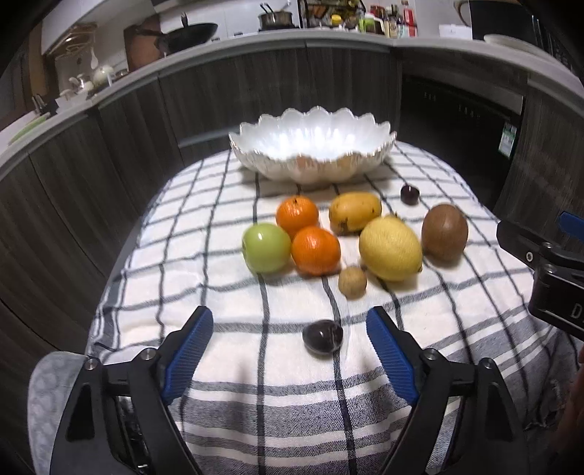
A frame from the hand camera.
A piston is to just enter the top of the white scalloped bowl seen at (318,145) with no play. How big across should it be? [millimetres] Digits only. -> 274
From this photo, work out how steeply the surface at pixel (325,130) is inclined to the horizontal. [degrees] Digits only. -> 46
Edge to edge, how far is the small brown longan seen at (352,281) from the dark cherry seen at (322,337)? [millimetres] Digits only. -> 35
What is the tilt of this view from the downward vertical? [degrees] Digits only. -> 47
